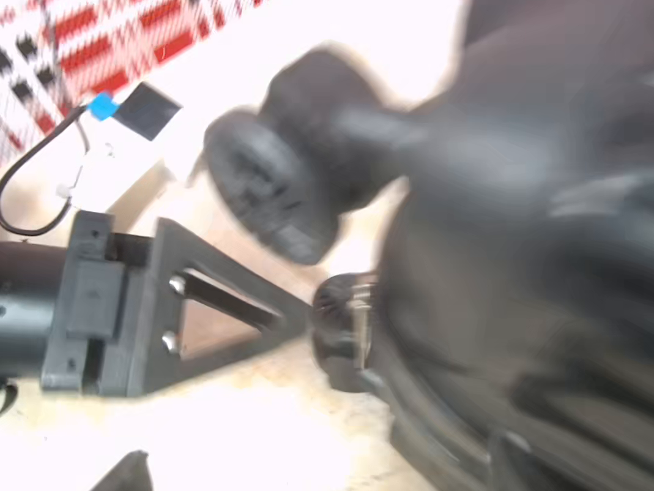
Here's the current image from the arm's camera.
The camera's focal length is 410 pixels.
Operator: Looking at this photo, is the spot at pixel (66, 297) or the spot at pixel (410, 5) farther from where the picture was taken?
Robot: the spot at pixel (410, 5)
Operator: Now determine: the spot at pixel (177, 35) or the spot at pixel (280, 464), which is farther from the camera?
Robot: the spot at pixel (177, 35)
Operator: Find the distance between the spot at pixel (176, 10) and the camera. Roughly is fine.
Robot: 0.59 metres
